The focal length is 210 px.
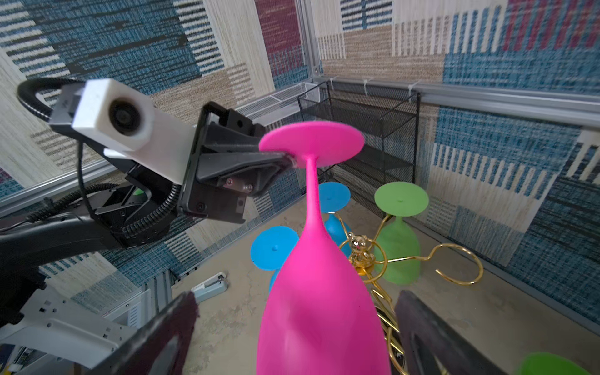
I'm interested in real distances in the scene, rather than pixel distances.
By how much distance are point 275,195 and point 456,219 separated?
2.005 ft

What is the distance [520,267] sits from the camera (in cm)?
48.8

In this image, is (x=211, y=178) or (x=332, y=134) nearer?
(x=332, y=134)

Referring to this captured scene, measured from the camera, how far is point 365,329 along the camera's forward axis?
0.343ft

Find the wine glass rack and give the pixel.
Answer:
[461,259]

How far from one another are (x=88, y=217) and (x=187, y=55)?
1.548ft

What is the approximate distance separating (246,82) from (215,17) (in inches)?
6.45

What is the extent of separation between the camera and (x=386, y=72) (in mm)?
544

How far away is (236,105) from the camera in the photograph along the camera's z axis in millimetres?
672

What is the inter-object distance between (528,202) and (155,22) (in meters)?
0.896

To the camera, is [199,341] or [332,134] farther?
[199,341]

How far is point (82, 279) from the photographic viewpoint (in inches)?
24.24

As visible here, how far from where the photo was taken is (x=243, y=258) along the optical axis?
711 mm

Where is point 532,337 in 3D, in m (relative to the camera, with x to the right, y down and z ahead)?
(0.452, 0.274, 0.404)

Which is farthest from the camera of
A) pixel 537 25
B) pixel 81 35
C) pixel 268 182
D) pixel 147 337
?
pixel 81 35

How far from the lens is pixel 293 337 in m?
0.101

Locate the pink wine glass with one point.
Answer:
(321, 292)

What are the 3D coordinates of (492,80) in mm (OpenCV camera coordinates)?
(356, -178, 385)

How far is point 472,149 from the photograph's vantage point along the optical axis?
1.536 ft
